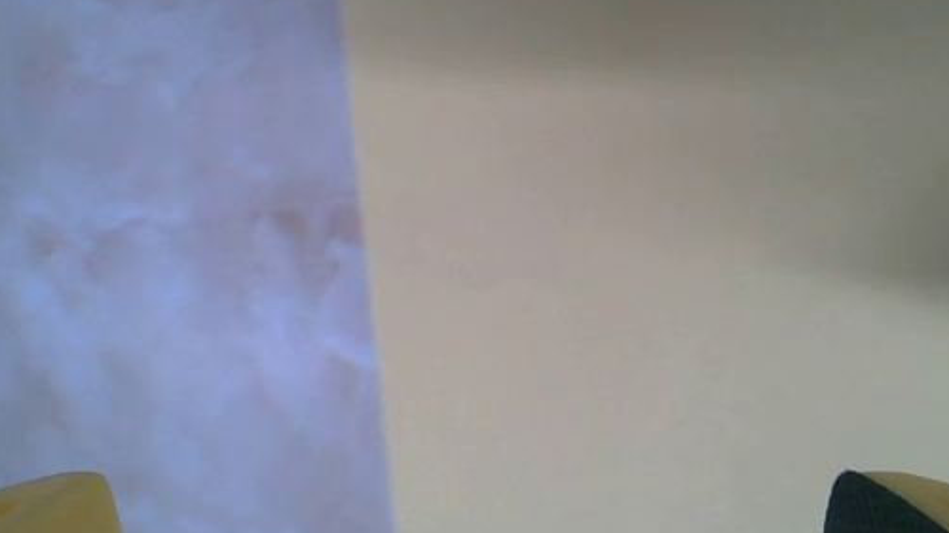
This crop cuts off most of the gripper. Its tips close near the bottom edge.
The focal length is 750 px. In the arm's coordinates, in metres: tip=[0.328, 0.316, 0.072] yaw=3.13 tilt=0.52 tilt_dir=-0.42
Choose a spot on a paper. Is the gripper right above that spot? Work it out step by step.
Paper: at (686, 238)
Spot straight below the gripper: (624, 338)
Offset right in the picture ~ 0.011 m
Offset up in the picture ~ 0.021 m
Picture right, in the arm's axes = (cos(yaw), sin(yaw)) = (cos(3.13), sin(3.13)) = (-1.000, 0.012)
Picture up, in the arm's axes = (-sin(yaw), cos(yaw)) = (-0.012, -1.000)
Move = offset right * picture right + offset up * picture up = 0.011 * (-1.000, 0.012) + 0.021 * (-0.012, -1.000) = (-0.011, -0.021) m
Goal = tip + move = (0.328, 0.316) + (-0.011, -0.021) = (0.317, 0.295) m
Length of the move = sqrt((-0.011)**2 + (-0.021)**2) = 0.024 m
Lined up (within 0.02 m)? 0.024 >= 0.02, so no
